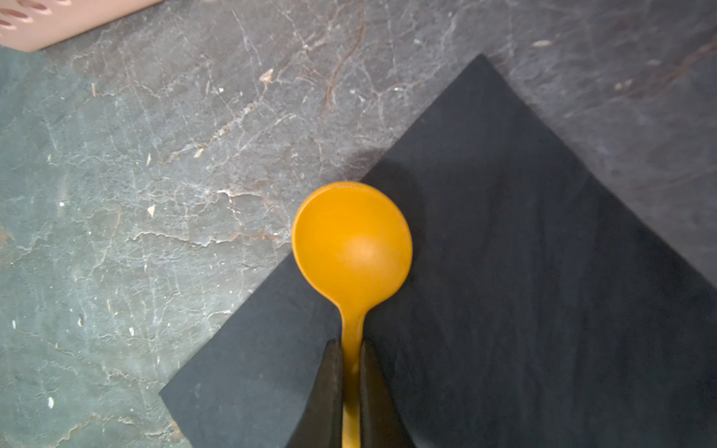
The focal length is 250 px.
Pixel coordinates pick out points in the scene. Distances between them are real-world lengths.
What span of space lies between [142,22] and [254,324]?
14.8 cm

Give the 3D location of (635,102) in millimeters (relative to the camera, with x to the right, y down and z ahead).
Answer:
(79, -29, 70)

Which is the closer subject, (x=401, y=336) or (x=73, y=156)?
(x=401, y=336)

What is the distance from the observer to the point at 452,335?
0.087 m

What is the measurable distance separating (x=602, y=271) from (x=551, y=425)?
0.159 feet

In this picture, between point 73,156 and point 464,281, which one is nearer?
point 464,281

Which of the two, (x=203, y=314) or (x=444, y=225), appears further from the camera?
(x=203, y=314)

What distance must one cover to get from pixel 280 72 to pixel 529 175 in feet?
0.319

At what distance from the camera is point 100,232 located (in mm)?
144

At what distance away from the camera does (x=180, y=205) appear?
0.124 meters

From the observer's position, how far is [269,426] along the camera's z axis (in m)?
0.113

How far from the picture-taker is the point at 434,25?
0.084 m

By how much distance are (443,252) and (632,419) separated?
69mm

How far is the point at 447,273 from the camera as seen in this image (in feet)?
0.283

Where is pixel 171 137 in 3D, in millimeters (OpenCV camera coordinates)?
(-88, -35, 123)

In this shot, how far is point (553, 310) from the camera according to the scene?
78 millimetres

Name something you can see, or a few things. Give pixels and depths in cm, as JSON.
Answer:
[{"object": "round-bowled orange-yellow plastic spoon", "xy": [351, 245], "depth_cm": 8.4}]

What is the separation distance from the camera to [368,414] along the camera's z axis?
0.205ft
